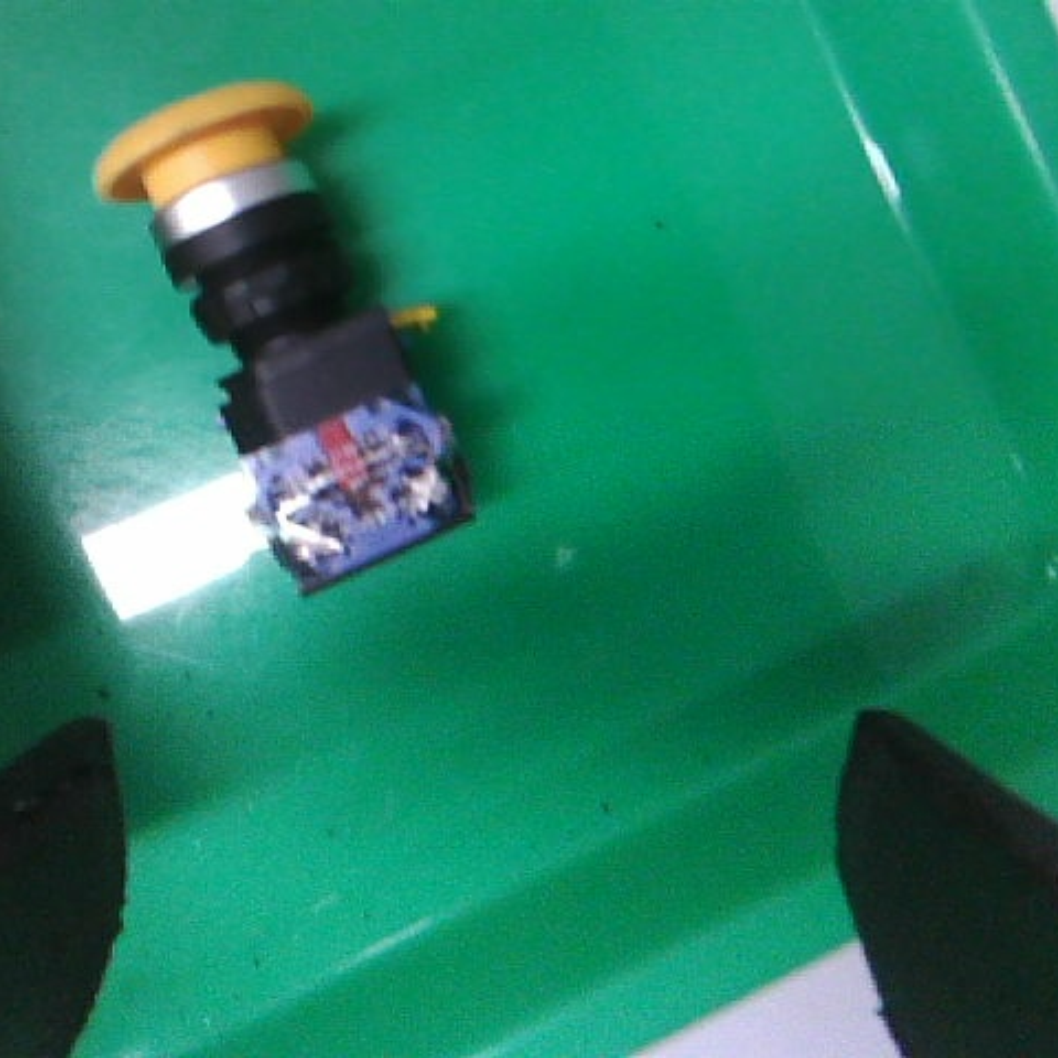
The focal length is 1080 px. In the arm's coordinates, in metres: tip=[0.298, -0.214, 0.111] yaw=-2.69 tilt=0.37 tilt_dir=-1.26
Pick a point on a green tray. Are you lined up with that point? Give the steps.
Green tray: pixel (810, 369)
Spot straight below the gripper: (477, 670)
Gap right in the image ≈ 0.069 m
Gap up in the image ≈ 0.059 m
Image right, in the arm's axes = (cos(yaw), sin(yaw)) = (cos(-2.69), sin(-2.69)) = (-0.900, -0.436)
Image up, in the arm's axes = (-sin(yaw), cos(yaw)) = (0.436, -0.900)
Move = gap right × image right + gap up × image up = 0.069 × (-0.900, -0.436) + 0.059 × (0.436, -0.900) = (-0.036, -0.083) m
New position = tip + move = (0.298, -0.214) + (-0.036, -0.083) = (0.262, -0.297) m
Length of the move = √((-0.036)² + (-0.083)²) = 0.090 m
Lined up (within 0.02 m)? 0.090 ≥ 0.02, so no
